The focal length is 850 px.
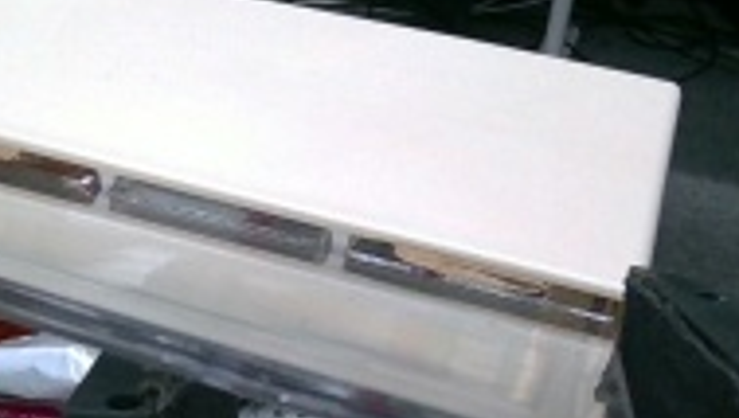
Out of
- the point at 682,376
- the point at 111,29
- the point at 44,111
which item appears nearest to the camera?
the point at 682,376

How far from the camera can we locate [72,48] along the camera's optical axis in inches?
6.86

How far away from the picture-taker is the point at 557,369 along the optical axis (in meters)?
0.096

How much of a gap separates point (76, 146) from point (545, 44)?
1.740 m

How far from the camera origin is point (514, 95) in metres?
0.163

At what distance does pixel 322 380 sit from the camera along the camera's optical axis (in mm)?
90

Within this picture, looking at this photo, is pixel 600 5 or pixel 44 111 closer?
pixel 44 111

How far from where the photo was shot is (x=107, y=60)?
0.560ft

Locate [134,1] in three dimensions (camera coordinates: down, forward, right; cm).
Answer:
(-4.4, 19.0, -5.1)

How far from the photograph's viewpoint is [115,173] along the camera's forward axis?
134 mm

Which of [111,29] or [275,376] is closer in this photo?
[275,376]

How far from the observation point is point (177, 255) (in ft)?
0.366

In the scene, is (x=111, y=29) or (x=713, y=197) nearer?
(x=111, y=29)

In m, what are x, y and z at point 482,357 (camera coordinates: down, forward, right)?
(0.017, 0.097, 0.013)

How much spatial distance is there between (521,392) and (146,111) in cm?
9.1

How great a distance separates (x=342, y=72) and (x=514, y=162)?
0.045m

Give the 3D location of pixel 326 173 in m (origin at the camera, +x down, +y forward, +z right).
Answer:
(-0.005, 0.134, -0.007)

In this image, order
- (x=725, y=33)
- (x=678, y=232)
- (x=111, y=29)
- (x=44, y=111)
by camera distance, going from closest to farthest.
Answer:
(x=44, y=111), (x=111, y=29), (x=678, y=232), (x=725, y=33)

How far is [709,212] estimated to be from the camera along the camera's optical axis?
150.0 centimetres

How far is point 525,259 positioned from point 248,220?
1.55 inches

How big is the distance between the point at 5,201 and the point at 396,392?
0.069m

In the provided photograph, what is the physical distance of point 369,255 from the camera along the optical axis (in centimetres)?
12.0

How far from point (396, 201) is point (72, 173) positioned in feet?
0.171
